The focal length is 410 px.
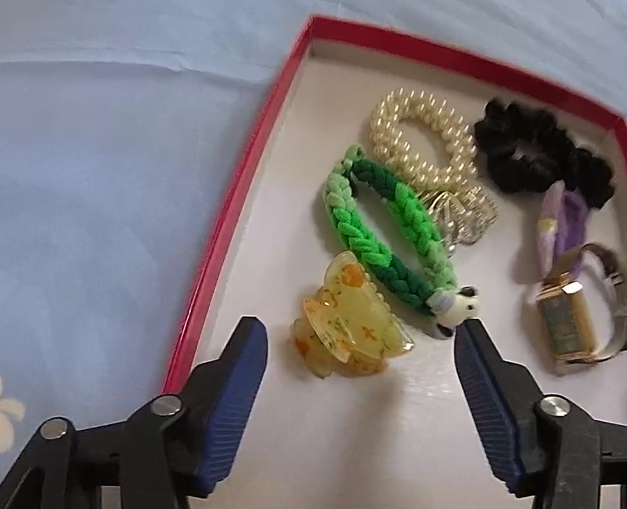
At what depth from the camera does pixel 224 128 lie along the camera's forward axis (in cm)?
19.5

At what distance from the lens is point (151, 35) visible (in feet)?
0.719

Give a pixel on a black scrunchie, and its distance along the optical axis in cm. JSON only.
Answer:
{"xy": [542, 156], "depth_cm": 18.5}

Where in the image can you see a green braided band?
(380,232)

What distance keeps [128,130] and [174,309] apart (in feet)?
0.327

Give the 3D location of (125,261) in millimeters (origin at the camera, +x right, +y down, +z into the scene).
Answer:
(-81, 4, 163)

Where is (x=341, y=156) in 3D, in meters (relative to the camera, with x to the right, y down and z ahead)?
(0.013, -0.047, 0.193)

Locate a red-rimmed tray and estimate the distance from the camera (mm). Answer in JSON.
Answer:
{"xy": [221, 238], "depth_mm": 146}

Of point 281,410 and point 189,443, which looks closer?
point 189,443

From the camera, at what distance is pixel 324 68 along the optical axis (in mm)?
215

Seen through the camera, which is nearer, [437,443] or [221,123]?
[437,443]

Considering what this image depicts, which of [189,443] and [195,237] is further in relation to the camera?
[195,237]

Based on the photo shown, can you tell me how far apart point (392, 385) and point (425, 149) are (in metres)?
0.117

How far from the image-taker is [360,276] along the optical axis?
0.467ft

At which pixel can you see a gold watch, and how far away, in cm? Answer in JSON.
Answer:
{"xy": [568, 327], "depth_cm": 14.7}

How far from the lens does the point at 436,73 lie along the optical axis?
0.216m

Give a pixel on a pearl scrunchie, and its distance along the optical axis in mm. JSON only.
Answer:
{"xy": [419, 139], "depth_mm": 199}

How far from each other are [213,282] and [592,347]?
0.154 meters

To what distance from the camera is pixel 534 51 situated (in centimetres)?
24.8

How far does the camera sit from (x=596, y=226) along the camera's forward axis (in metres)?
0.191

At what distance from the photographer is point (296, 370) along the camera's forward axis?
0.492ft

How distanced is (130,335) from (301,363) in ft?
0.227
